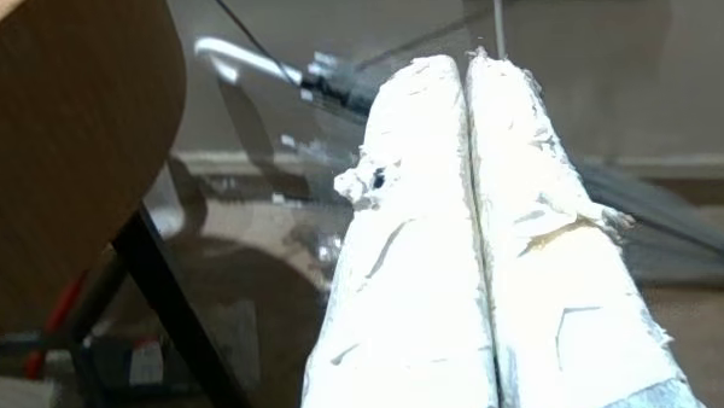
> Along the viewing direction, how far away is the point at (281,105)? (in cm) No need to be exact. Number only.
88
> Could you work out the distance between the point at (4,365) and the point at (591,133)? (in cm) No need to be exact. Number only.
71
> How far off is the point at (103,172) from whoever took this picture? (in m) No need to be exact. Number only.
0.42
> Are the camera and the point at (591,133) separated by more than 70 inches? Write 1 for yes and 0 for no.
0
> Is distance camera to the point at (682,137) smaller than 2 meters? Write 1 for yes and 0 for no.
1
